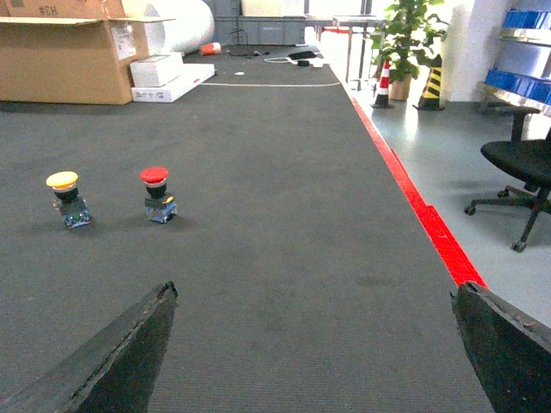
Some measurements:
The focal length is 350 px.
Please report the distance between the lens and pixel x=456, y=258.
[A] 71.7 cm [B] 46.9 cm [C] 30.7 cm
B
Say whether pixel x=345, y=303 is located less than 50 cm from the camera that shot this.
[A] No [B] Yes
B
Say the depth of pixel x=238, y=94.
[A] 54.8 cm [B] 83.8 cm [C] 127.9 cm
C
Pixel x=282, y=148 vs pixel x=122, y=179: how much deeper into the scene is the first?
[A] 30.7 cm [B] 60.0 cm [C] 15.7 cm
C
